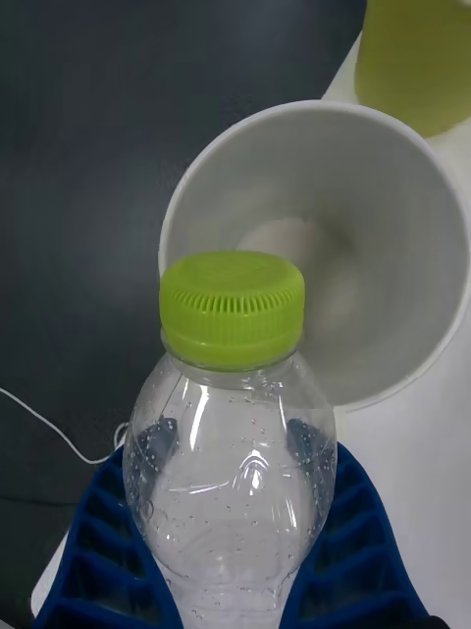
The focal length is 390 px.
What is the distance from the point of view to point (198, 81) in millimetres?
1130

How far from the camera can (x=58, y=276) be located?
4.153 ft

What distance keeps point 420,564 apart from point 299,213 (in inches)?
17.98

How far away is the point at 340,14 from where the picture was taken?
1.031m

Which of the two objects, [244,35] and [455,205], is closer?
[455,205]

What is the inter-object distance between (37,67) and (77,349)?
92.1cm

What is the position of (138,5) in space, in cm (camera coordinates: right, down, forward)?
(-28.7, -93.3, 114.7)

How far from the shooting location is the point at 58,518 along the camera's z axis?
1.305 metres

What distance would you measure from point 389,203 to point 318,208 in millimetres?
111

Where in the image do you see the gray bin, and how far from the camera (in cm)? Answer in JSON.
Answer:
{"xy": [392, 255], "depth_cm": 34.8}

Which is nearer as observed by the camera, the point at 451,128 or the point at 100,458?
the point at 451,128

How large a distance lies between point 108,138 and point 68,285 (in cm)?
48.6

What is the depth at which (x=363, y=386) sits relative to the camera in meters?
0.276

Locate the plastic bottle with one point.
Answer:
[232, 471]

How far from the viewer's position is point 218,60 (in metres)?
1.114

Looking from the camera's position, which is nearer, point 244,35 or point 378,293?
point 378,293

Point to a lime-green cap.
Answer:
[232, 310]

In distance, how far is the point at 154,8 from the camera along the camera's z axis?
1136mm

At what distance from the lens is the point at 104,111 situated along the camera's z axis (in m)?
1.199

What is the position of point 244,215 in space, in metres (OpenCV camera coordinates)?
(0.011, -0.104, 0.398)
